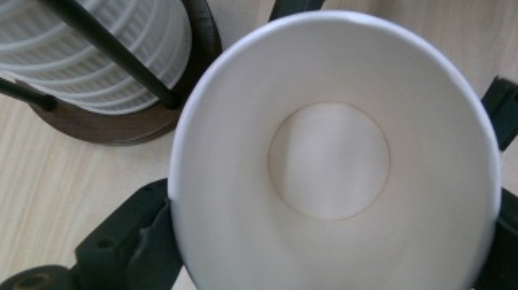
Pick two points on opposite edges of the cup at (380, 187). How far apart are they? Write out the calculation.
Physical size ≈ 7.4 cm
Opposite edges: (170, 187), (499, 187)
Apparent size = 499 - 170 = 329 px
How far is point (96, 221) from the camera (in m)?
0.18
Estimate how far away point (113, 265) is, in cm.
6.3
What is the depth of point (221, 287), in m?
0.09
